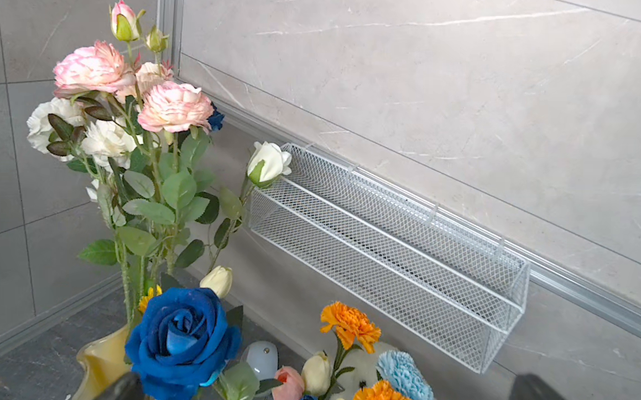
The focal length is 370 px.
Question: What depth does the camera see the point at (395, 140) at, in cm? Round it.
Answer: 60 centimetres

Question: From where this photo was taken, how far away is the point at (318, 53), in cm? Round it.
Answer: 62 centimetres

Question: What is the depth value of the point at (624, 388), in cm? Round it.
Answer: 53 centimetres

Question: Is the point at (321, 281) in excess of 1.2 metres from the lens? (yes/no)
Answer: no

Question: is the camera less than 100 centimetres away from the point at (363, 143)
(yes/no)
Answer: yes

